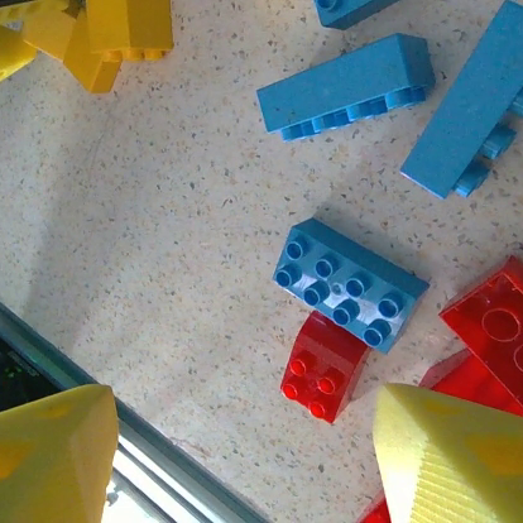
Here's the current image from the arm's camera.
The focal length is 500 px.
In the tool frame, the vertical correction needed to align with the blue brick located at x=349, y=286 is 46 mm down.
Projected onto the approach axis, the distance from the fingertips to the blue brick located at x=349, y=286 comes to 112 mm.
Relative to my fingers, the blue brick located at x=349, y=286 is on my right.
